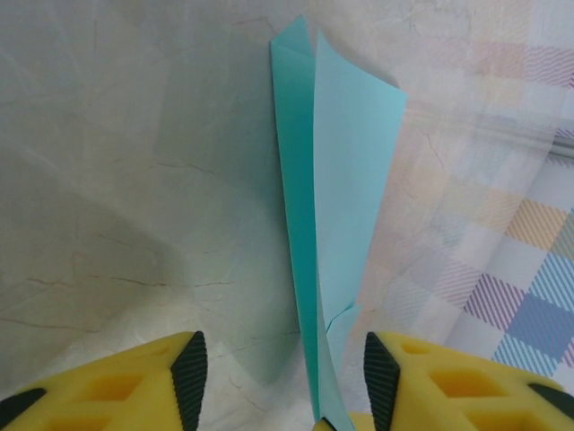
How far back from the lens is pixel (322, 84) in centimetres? About 11.3 centimetres.
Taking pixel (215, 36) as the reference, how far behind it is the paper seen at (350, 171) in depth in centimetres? About 6.4 centimetres.
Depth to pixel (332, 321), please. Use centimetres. About 19.5 centimetres.
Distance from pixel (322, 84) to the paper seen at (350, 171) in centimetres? About 4.3 centimetres.
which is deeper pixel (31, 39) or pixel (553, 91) Pixel (553, 91).
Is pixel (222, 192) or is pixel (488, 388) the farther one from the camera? Pixel (222, 192).
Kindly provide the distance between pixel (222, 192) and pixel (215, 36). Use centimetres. About 4.1 centimetres.
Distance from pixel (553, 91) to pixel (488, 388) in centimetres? About 52.4 centimetres.
